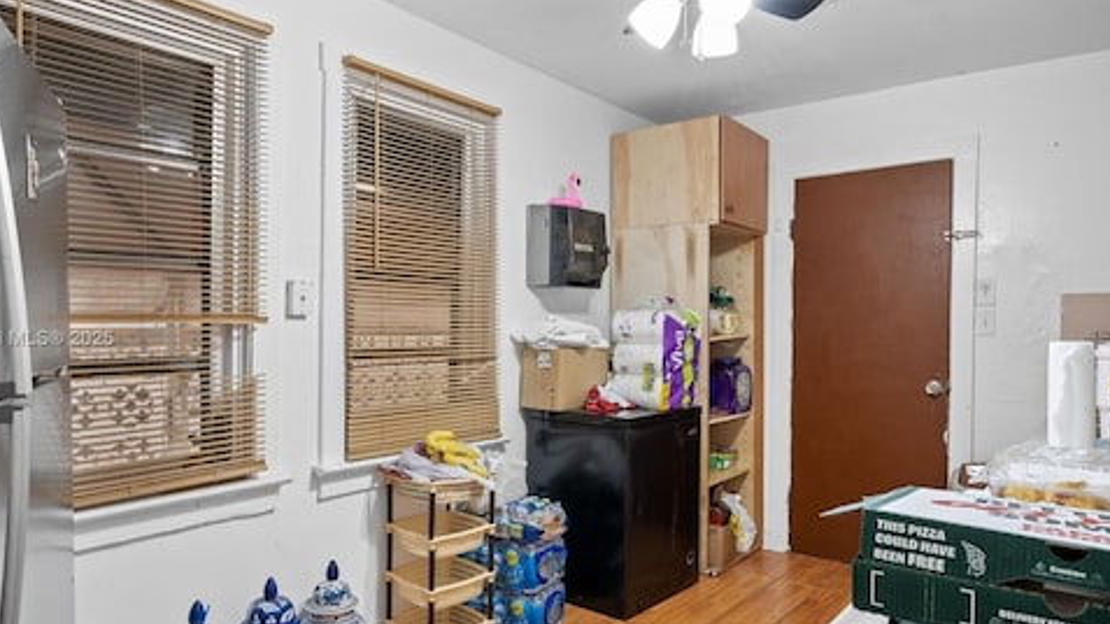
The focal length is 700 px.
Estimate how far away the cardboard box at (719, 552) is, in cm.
358.6
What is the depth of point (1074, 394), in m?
2.250
